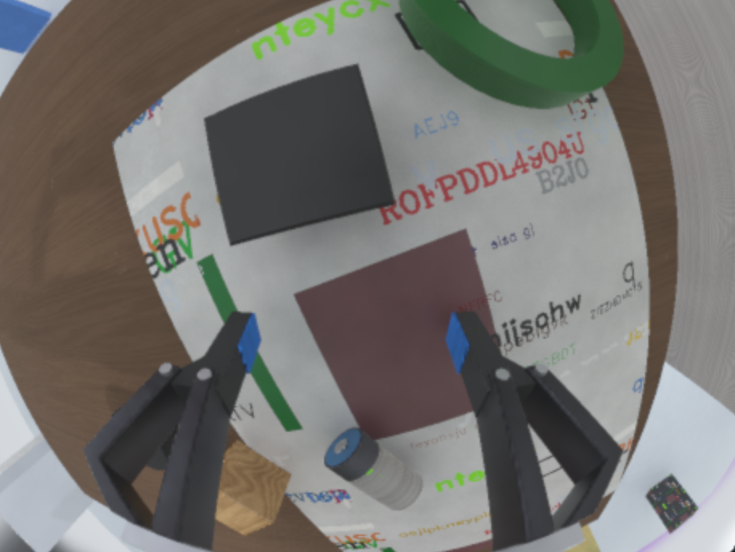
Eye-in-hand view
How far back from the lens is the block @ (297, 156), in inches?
From the lens, the block @ (297, 156) is about 3.0 inches away.
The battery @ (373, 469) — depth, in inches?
The z-distance from the camera to the battery @ (373, 469) is 4.6 inches.
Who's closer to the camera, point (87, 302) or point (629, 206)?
Comparing point (87, 302) with point (629, 206), the nearer to the camera is point (629, 206).
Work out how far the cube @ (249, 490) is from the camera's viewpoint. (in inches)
The cube @ (249, 490) lies at roughly 4.8 inches from the camera.
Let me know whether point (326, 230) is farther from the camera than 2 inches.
Yes.
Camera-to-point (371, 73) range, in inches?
From the viewpoint of this photo, point (371, 73) is 4.0 inches away.
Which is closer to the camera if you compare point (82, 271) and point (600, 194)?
The nearer to the camera, of point (82, 271) and point (600, 194), is point (600, 194).
